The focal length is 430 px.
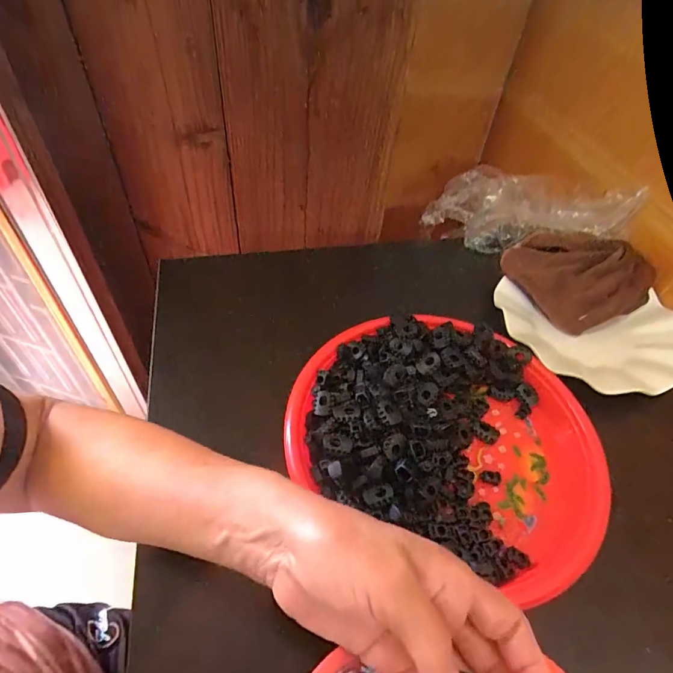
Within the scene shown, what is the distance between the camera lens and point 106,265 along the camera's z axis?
1.882 ft

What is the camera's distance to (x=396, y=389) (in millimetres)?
349

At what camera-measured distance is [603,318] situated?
0.44m

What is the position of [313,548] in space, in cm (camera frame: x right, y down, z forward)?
(-1.1, 10.2, 20.5)

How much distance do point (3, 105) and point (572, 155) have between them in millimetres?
656

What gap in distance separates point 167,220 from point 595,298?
456 mm

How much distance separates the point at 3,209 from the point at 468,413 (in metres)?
0.58

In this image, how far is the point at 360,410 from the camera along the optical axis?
0.34 metres

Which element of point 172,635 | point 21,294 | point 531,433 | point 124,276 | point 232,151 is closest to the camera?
point 232,151

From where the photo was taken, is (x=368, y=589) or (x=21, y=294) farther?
(x=21, y=294)

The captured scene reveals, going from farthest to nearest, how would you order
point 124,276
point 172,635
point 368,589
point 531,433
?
1. point 124,276
2. point 172,635
3. point 531,433
4. point 368,589

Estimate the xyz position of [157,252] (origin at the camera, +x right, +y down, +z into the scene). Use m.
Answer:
(-0.221, -0.104, 0.529)

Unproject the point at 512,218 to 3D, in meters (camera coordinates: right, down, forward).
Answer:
(0.209, -0.140, 0.509)

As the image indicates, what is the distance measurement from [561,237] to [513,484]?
11.18 inches

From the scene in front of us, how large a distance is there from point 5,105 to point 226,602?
518 mm

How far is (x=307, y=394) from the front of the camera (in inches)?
13.98

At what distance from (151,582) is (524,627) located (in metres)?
0.38

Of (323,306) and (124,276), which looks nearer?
(124,276)

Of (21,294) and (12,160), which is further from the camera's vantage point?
(21,294)

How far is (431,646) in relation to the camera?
0.19 meters

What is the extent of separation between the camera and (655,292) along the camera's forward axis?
0.47m

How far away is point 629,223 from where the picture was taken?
465 mm

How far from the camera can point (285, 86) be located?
0.762ft
